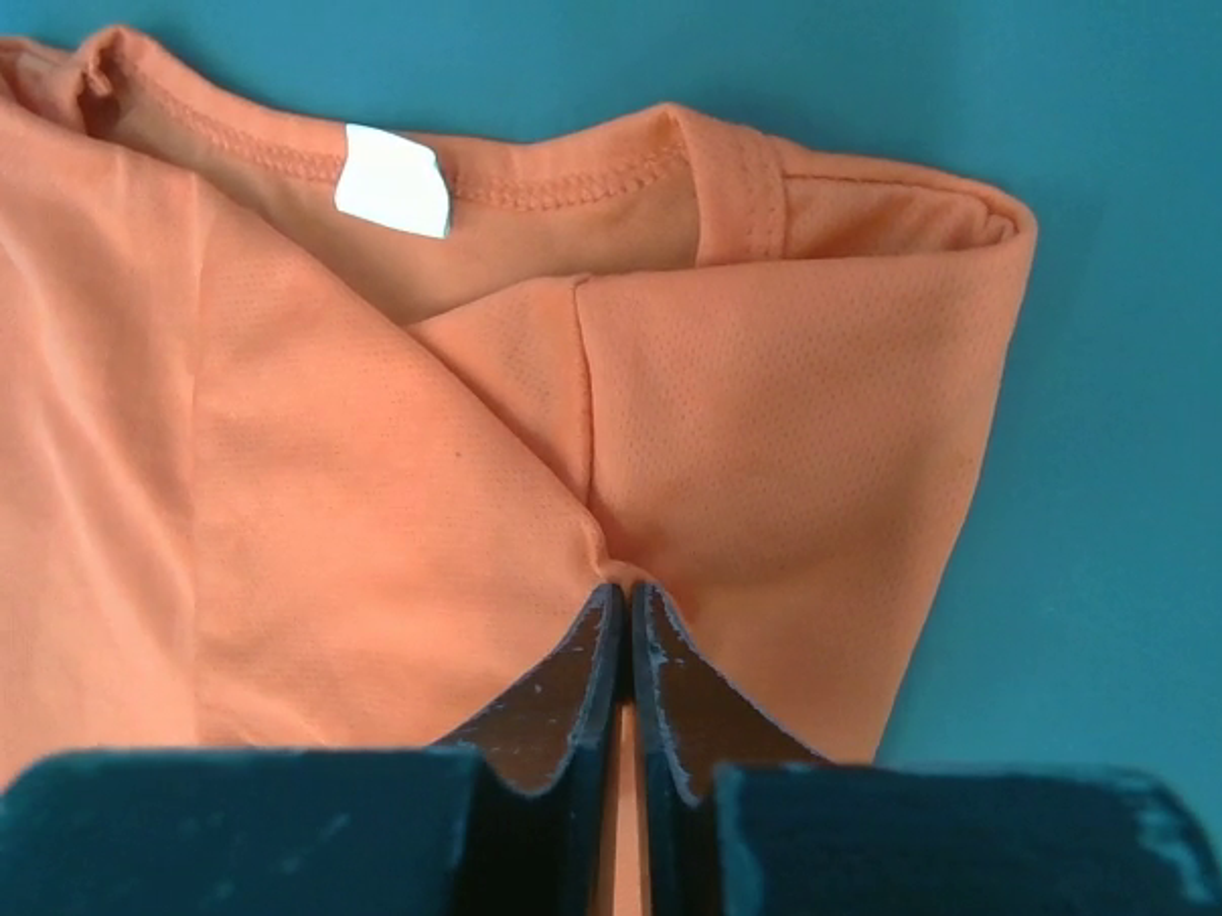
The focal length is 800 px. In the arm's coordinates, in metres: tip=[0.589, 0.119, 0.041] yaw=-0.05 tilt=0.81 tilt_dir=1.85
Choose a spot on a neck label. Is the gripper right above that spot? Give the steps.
Neck label: pixel (394, 179)
Where the gripper would land: (643, 590)
Offset right in the picture ≈ -0.048 m
Offset up in the picture ≈ 0.081 m
Picture right, in the arm's axes = (cos(yaw), sin(yaw)) = (cos(-0.05), sin(-0.05)) = (0.999, -0.050)
Picture up, in the arm's axes = (-sin(yaw), cos(yaw)) = (0.050, 0.999)
Move = offset right × picture right + offset up × picture up = -0.048 × (0.999, -0.050) + 0.081 × (0.050, 0.999) = (-0.044, 0.083) m
Goal = tip + move = (0.589, 0.119) + (-0.044, 0.083) = (0.545, 0.202) m
Distance to move = √((-0.044)² + 0.083²) = 0.094 m
Lined up (within 0.02 m)? 0.094 ≥ 0.02, so no
